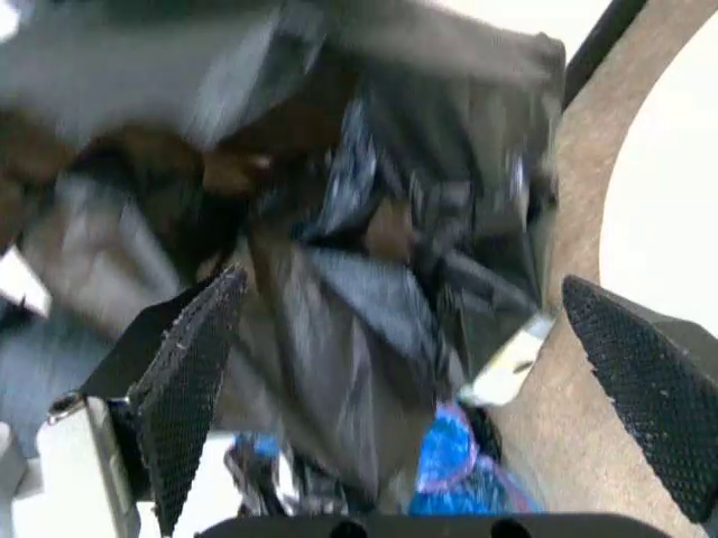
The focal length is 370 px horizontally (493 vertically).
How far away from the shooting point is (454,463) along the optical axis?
24.30 inches

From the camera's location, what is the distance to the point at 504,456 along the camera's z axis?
0.672m
